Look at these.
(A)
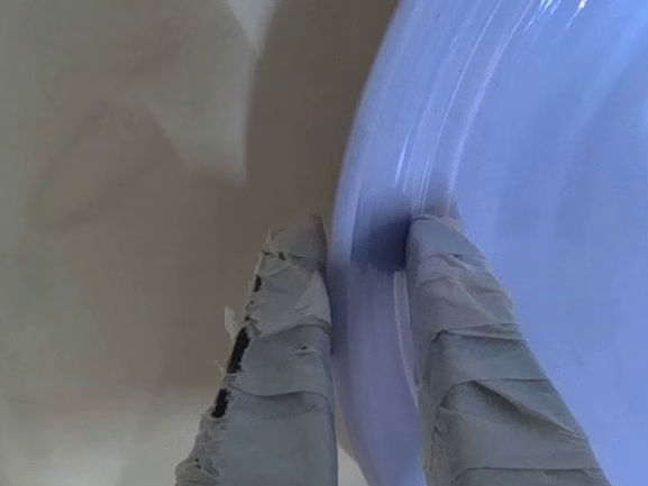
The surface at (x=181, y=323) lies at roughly 13.7 cm from the camera.
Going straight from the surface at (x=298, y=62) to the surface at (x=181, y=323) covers 5.4 cm.
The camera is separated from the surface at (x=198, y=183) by 12.3 cm.
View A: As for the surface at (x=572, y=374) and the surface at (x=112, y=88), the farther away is the surface at (x=572, y=374).
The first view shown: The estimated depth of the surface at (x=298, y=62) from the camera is 11.4 cm.
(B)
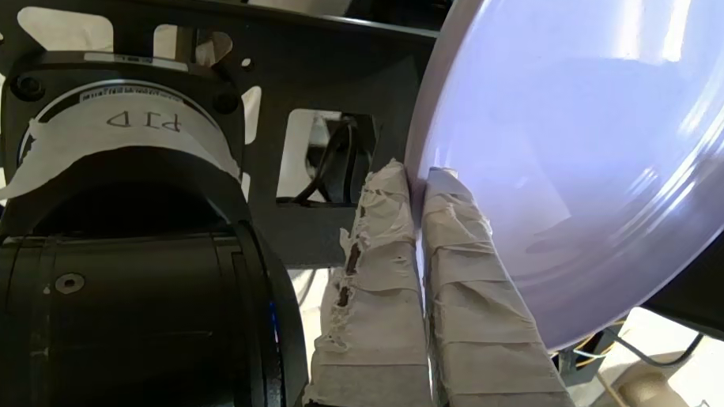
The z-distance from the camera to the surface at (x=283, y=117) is 28.0 cm.
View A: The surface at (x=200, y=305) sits 13.5 cm from the camera.
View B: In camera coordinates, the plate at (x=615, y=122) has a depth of 19.2 cm.
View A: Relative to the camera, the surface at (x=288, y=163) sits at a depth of 12.1 cm.
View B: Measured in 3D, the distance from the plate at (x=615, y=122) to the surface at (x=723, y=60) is 4.7 cm.
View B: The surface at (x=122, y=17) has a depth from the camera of 22.7 cm.
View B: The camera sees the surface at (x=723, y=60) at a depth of 19.1 cm.
